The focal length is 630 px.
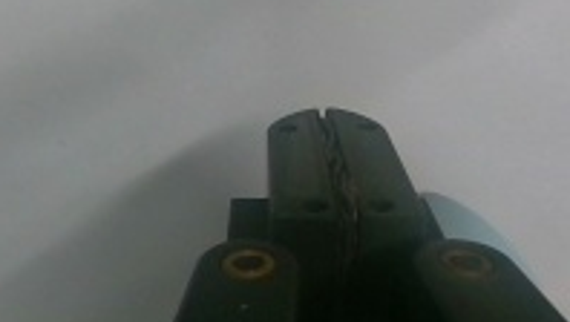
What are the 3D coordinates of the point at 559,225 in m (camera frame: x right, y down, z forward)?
(0.057, 0.013, 0.133)

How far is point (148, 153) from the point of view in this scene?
0.125 meters

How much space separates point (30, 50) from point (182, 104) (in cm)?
3.4

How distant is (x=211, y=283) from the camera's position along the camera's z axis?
0.206 ft

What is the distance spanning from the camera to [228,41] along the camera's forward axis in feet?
0.442

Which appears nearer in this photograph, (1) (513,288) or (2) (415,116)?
(1) (513,288)

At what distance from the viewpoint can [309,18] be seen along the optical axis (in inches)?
5.48

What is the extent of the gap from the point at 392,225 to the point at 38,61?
8.8 cm

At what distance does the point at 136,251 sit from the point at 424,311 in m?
0.070

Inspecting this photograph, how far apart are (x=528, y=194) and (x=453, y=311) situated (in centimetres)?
8.3

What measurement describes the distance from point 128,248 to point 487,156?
0.077m

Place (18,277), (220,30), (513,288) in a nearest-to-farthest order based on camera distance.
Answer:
(513,288) → (18,277) → (220,30)

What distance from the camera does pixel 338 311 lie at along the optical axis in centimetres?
7.5

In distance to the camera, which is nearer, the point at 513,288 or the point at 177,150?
the point at 513,288

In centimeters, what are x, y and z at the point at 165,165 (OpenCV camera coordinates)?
(-2.4, 0.1, 12.5)

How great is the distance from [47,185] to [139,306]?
30mm

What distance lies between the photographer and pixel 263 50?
13.5 cm

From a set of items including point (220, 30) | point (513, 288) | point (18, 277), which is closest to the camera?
point (513, 288)

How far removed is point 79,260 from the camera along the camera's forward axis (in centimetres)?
11.7

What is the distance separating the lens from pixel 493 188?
13.4cm

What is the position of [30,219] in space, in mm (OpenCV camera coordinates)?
(-49, 11, 118)

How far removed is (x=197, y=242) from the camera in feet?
0.398
